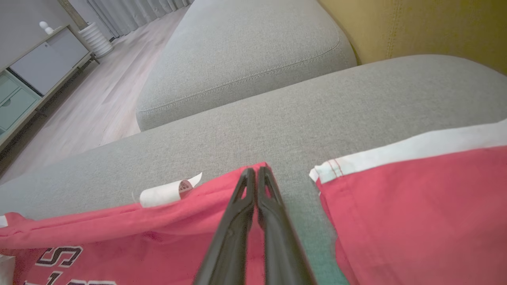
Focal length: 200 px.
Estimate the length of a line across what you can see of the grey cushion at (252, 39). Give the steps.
True size ≈ 48.9 cm
Edges: (151, 71), (329, 16)
Size in the image = √((329 − 151)² + (71 − 16)²) = 186 px
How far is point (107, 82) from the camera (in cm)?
182.5
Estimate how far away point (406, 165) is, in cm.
12.8
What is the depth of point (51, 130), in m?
1.573
